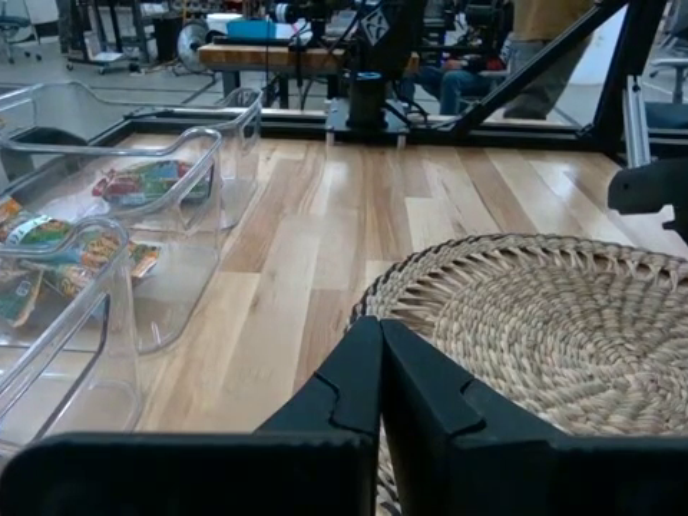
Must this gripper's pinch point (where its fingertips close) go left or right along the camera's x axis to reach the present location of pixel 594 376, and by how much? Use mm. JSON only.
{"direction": "right", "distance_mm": 148}

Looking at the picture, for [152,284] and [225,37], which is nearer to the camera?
[152,284]

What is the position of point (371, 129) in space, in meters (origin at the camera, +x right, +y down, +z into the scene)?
(0.042, -0.194, 0.704)

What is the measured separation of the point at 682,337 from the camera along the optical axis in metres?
0.33

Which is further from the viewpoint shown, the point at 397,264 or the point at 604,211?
the point at 604,211

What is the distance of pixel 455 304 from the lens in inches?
13.89

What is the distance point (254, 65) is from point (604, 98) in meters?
1.43

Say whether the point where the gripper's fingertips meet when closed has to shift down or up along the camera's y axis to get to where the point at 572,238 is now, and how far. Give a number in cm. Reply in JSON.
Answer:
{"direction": "up", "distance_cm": 3.9}

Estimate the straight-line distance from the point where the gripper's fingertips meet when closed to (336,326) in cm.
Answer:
23.0

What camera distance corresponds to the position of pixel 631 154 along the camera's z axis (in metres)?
0.62

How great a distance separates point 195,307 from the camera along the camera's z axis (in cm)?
35.0

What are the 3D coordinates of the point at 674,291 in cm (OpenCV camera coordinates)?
(26.9, 2.7, 37.5)

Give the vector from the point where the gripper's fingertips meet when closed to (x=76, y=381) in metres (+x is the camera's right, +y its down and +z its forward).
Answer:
(-0.169, 0.054, 0.164)

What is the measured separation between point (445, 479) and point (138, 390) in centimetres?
26.0

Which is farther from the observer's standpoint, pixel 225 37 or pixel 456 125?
pixel 225 37

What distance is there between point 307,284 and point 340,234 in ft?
0.30

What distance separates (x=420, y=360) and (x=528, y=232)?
0.43m

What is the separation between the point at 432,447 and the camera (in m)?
0.07

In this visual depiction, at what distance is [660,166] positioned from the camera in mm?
278

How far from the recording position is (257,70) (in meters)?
1.82

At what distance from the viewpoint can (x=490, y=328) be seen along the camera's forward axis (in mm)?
328

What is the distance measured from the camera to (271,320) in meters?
0.34

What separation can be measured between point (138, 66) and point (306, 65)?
3136 millimetres

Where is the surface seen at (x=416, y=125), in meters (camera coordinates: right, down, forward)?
(0.112, -0.207, 0.724)

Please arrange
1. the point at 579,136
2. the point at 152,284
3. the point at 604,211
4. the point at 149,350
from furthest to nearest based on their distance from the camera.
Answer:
the point at 579,136, the point at 604,211, the point at 152,284, the point at 149,350

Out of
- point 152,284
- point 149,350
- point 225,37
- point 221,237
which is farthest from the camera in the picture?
point 225,37

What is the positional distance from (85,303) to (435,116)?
26.18 inches
